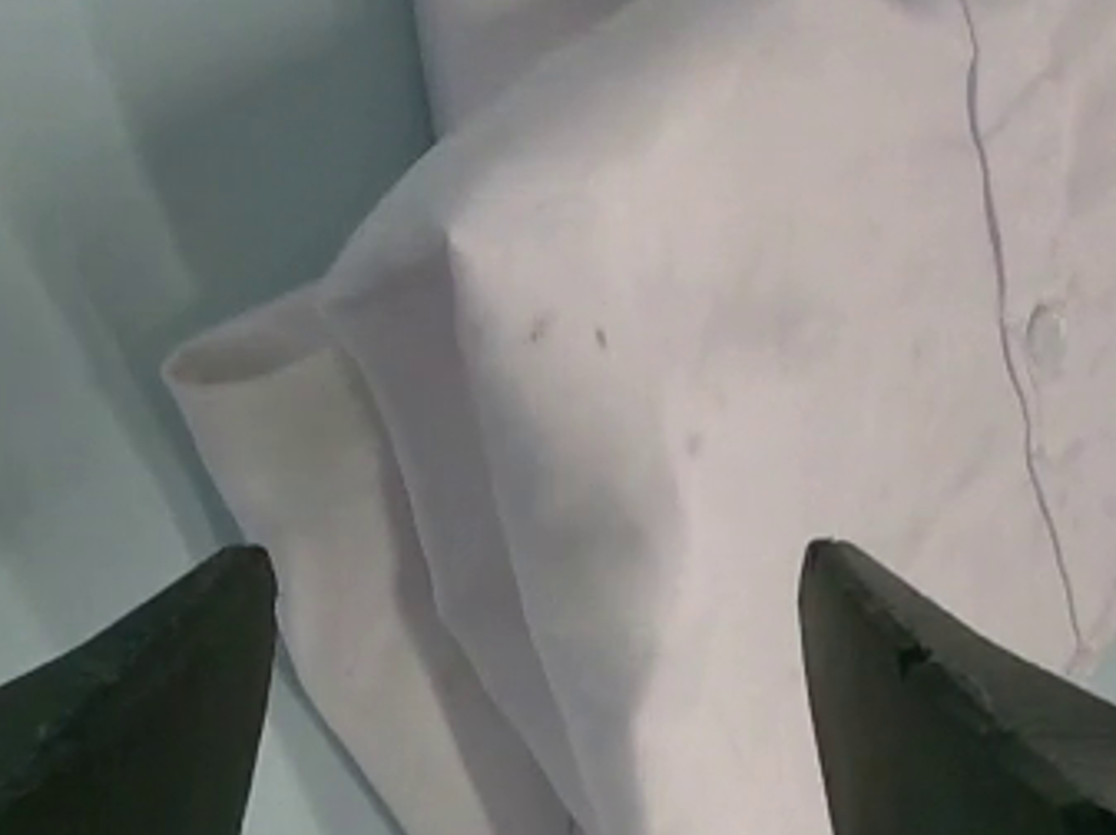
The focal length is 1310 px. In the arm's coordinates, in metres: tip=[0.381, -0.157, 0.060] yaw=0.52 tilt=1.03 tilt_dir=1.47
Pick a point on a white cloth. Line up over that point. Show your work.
White cloth: at (687, 319)
Going straight down, the gripper lands at: (339, 513)
Offset right in the picture ≈ 0.034 m
Offset up in the picture ≈ 0.025 m
Picture right, in the arm's axes = (cos(yaw), sin(yaw)) = (cos(0.52), sin(0.52)) = (0.868, 0.497)
Picture up, in the arm's axes = (-sin(yaw), cos(yaw)) = (-0.497, 0.868)
Move = offset right · picture right + offset up · picture up = 0.034 · (0.868, 0.497) + 0.025 · (-0.497, 0.868) = (0.017, 0.039) m
Target = tip + move = (0.381, -0.157) + (0.017, 0.039) = (0.398, -0.118) m
Distance to move = √(0.017² + 0.039²) = 0.043 m
Lined up to begin with (within 0.02 m)? 0.043 ≥ 0.02, so no
